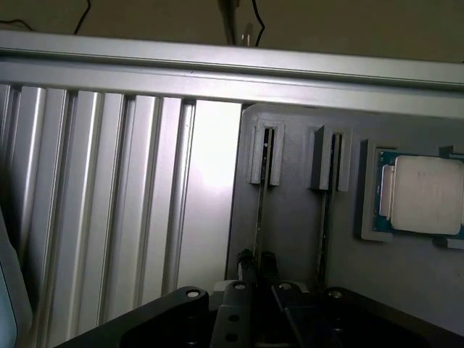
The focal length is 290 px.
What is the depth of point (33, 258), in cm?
18.5
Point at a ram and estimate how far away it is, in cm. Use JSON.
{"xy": [259, 217], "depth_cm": 17.6}
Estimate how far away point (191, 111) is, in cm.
18.9
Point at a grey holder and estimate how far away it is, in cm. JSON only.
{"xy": [290, 240], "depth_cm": 17.5}
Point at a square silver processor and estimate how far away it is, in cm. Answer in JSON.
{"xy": [427, 196], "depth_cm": 15.8}
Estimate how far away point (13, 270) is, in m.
0.160
